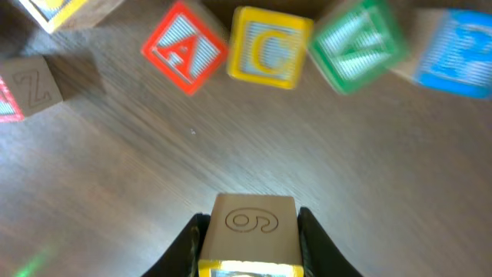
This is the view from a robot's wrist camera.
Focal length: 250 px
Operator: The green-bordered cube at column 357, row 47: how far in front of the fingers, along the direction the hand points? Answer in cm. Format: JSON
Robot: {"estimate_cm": 4}
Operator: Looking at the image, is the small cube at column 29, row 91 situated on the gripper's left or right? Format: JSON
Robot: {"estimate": "left"}
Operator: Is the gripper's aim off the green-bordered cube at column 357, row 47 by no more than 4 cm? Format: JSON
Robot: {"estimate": false}
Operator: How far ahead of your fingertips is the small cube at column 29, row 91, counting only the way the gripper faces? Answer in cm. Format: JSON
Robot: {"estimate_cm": 6}
